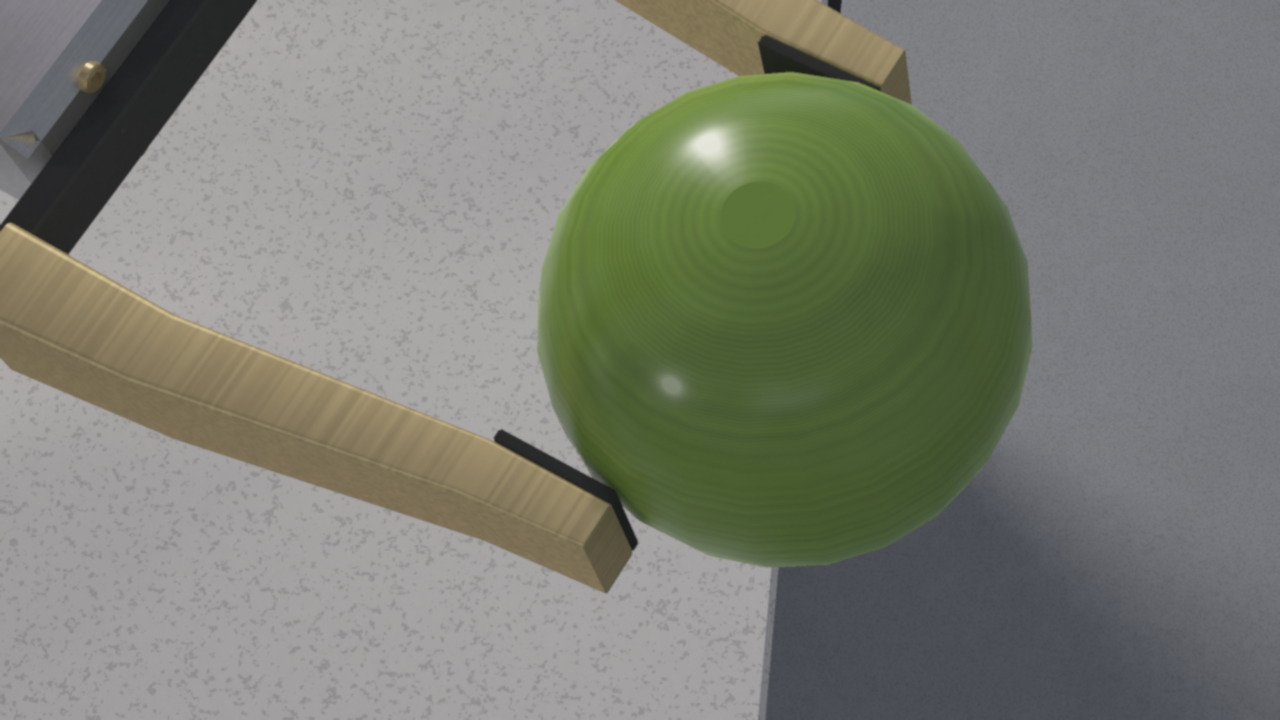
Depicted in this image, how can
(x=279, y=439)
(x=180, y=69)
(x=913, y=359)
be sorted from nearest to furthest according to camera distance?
1. (x=913, y=359)
2. (x=279, y=439)
3. (x=180, y=69)

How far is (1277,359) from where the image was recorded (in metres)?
1.53

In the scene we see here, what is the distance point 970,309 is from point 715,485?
0.04 metres

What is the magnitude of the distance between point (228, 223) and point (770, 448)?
46.6 cm

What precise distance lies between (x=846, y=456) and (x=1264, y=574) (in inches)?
45.54

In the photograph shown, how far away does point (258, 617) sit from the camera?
2.327ft

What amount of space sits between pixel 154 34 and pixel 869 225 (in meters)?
0.13

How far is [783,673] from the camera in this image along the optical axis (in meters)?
1.41

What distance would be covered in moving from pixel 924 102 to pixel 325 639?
0.99 meters

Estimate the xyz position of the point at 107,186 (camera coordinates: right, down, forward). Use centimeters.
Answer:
(-8.4, -2.7, 40.7)

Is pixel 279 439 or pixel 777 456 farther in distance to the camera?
pixel 279 439

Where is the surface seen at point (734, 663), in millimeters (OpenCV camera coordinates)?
(26, 82, 702)

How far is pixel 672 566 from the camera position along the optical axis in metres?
0.72

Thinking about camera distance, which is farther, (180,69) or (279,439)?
(180,69)

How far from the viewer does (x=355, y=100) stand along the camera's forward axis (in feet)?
2.65

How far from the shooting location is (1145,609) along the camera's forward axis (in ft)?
4.71

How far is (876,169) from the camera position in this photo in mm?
346

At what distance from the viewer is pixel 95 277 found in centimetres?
38.3

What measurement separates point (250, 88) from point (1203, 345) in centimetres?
85.6

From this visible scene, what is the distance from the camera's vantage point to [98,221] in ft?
2.57

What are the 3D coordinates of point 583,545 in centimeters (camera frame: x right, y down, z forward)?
(-0.8, 2.5, 35.6)

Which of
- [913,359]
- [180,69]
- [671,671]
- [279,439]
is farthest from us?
[671,671]

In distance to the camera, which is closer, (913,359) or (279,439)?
(913,359)
